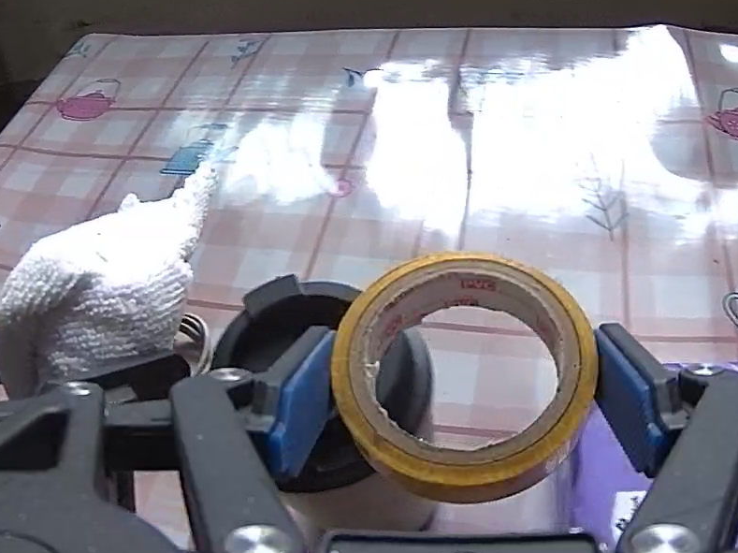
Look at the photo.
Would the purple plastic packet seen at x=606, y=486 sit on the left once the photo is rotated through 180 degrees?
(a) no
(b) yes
(b) yes
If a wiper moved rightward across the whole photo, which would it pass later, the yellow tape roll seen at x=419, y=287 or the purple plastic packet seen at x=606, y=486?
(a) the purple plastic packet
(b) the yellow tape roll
(a) the purple plastic packet
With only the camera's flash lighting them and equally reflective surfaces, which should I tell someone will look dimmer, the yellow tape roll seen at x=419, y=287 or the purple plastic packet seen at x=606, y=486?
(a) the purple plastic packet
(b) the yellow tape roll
(a) the purple plastic packet
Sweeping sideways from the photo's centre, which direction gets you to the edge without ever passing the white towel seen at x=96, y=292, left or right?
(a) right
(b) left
(a) right
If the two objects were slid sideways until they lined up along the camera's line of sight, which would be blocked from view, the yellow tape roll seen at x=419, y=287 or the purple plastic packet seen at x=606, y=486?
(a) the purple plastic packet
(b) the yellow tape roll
(a) the purple plastic packet
